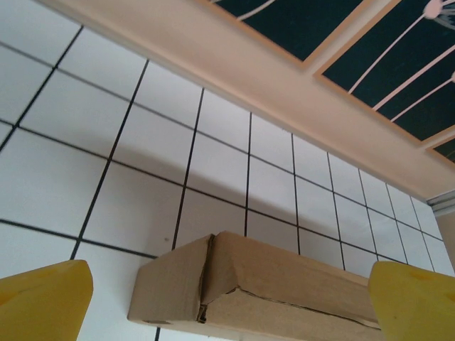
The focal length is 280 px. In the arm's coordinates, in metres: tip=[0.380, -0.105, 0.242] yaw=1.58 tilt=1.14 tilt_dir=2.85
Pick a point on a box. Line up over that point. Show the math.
Box: at (226, 285)
Going straight down, the gripper lands at: (94, 326)
Offset right in the picture ≈ 0.031 m
Offset up in the picture ≈ 0.010 m
Picture right, in the arm's axes = (cos(yaw), sin(yaw)) = (cos(1.58), sin(1.58)) = (-0.009, 1.000)
Picture up, in the arm's axes = (-sin(yaw), cos(yaw)) = (-1.000, -0.009)
Move = offset right × picture right + offset up × picture up = 0.031 × (-0.009, 1.000) + 0.010 × (-1.000, -0.009) = (-0.010, 0.031) m
Goal = tip + move = (0.380, -0.105) + (-0.010, 0.031) = (0.370, -0.074) m
Distance to move = √((-0.010)² + 0.031²) = 0.033 m
Lined up before moving (within 0.02 m)? 0.033 ≥ 0.02, so no
